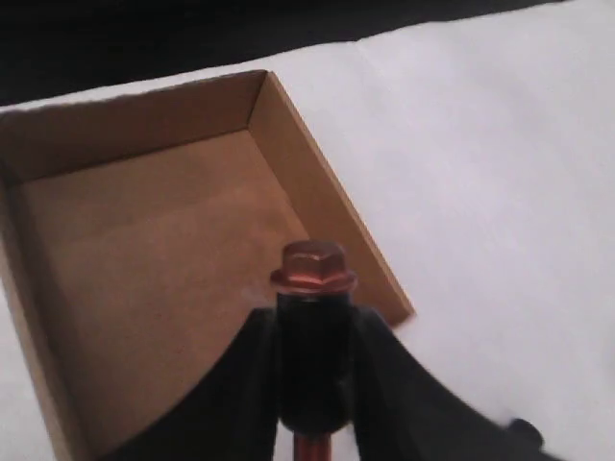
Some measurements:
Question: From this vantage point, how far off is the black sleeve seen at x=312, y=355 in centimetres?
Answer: 10.3 centimetres

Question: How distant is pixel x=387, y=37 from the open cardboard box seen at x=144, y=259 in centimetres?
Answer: 22.0 centimetres

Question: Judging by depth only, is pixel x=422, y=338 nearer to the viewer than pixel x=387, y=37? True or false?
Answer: True

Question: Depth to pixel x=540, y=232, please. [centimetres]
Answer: 29.6 centimetres

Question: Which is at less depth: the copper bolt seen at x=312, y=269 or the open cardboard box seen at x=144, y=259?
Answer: The copper bolt

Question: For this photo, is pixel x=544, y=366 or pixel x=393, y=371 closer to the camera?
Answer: Pixel x=393, y=371

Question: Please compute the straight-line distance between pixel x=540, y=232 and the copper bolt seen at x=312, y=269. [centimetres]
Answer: 24.1 centimetres

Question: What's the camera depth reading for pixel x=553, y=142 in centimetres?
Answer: 33.3 centimetres

